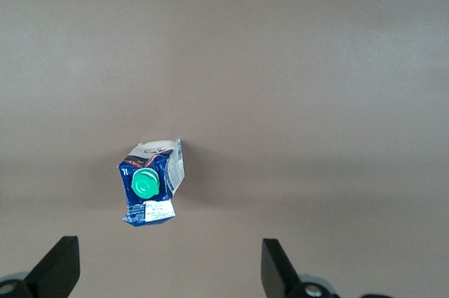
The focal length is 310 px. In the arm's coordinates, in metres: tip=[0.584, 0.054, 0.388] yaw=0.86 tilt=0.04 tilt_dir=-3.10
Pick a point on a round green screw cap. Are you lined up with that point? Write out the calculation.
Round green screw cap: pixel (144, 182)
Spot straight below the gripper: (192, 148)
Gap right in the picture: about -0.051 m
Gap up in the picture: about -0.015 m
Picture right, in the arm's axes = (cos(yaw), sin(yaw)) = (cos(0.86), sin(0.86)) = (0.652, 0.758)
Picture up, in the arm's axes = (-sin(yaw), cos(yaw)) = (-0.758, 0.652)
Move = gap right * picture right + gap up * picture up = -0.051 * (0.652, 0.758) + (-0.015) * (-0.758, 0.652) = (-0.022, -0.048) m
Goal = tip + move = (0.584, 0.054) + (-0.022, -0.048) = (0.562, 0.006) m
Distance to move = sqrt((-0.022)^2 + (-0.048)^2) = 0.053 m
Lined up (within 0.02 m)? 0.053 >= 0.02, so no
